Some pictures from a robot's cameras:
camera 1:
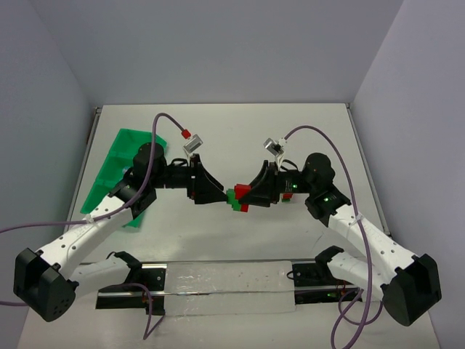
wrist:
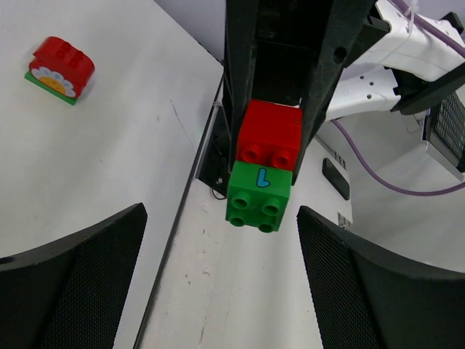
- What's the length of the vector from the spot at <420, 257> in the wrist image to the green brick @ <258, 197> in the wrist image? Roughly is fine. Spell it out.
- one hundred eighty centimetres
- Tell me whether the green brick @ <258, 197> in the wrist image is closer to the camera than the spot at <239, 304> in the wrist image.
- yes
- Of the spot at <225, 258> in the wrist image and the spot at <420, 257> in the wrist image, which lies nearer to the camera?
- the spot at <225, 258> in the wrist image
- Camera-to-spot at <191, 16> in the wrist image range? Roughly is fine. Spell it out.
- sixty-five centimetres
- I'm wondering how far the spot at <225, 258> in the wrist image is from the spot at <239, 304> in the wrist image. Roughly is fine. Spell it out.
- eight centimetres
